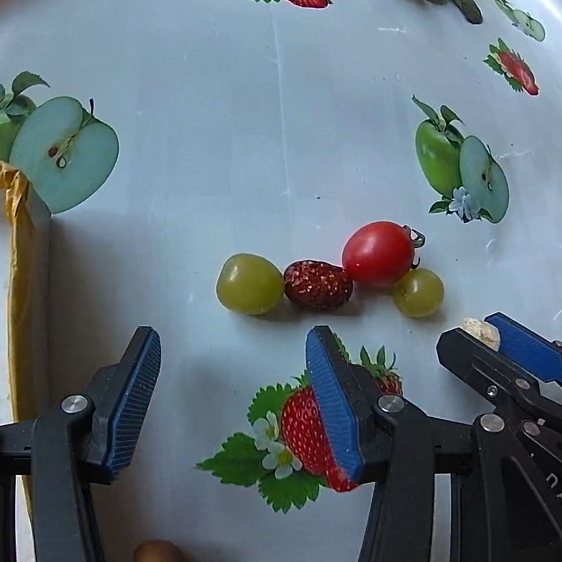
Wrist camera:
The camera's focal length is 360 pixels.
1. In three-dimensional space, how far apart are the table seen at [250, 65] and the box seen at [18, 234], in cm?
~13.9 cm
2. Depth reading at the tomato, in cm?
It's roughly 14.0 cm from the lens.
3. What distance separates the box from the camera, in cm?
It's 10.6 cm away.
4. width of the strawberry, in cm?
About 2.1 cm across.
